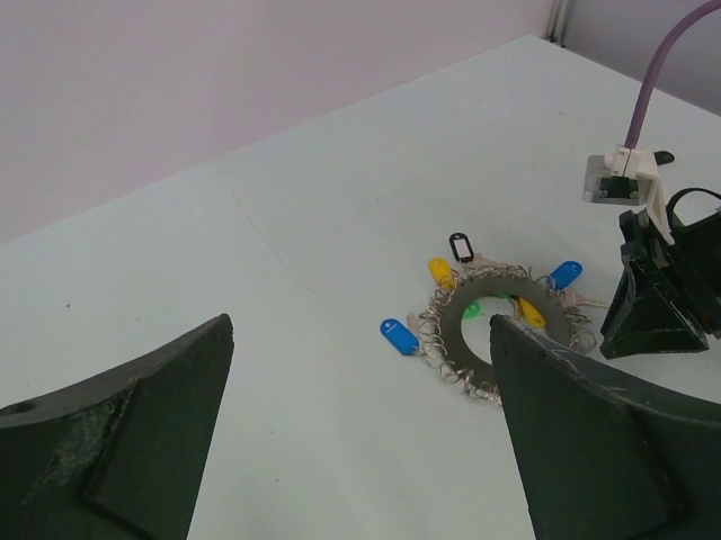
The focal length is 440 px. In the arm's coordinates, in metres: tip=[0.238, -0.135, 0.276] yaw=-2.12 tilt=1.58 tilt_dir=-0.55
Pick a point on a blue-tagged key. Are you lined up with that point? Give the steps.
Blue-tagged key: pixel (401, 338)
Going straight down, the gripper lands at: (390, 508)
Gap right in the picture ≈ 0.018 m
Gap up in the picture ≈ 0.155 m
Picture right, in the arm's axes = (cos(yaw), sin(yaw)) = (cos(-2.12), sin(-2.12)) = (-0.522, -0.853)
Picture up, in the arm's axes = (-sin(yaw), cos(yaw)) = (0.853, -0.522)
Move = gap right × picture right + gap up × picture up = 0.018 × (-0.522, -0.853) + 0.155 × (0.853, -0.522) = (0.123, -0.096) m
New position = tip + move = (0.238, -0.135) + (0.123, -0.096) = (0.361, -0.231) m
Distance to move = √(0.123² + (-0.096)²) = 0.156 m
Lined up (within 0.02 m)? 0.156 ≥ 0.02, so no
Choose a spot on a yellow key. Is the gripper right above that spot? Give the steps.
Yellow key: pixel (532, 314)
Going straight down, the gripper lands at: (390, 508)
Gap right in the picture ≈ 0.155 m
Gap up in the picture ≈ 0.178 m
Picture right, in the arm's axes = (cos(yaw), sin(yaw)) = (cos(-2.12), sin(-2.12)) = (-0.522, -0.853)
Picture up, in the arm's axes = (-sin(yaw), cos(yaw)) = (0.853, -0.522)
Move = gap right × picture right + gap up × picture up = 0.155 × (-0.522, -0.853) + 0.178 × (0.853, -0.522) = (0.071, -0.225) m
New position = tip + move = (0.238, -0.135) + (0.071, -0.225) = (0.309, -0.360) m
Distance to move = √(0.071² + (-0.225)²) = 0.236 m
Lined up (within 0.02 m)? 0.236 ≥ 0.02, so no
